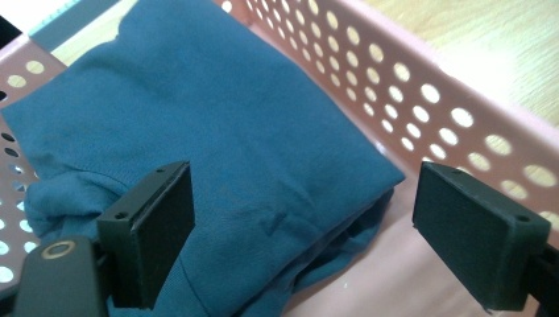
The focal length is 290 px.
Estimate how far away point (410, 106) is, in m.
0.131
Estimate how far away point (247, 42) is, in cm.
16.4
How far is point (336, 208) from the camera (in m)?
0.128
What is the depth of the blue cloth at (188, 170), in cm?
17.5
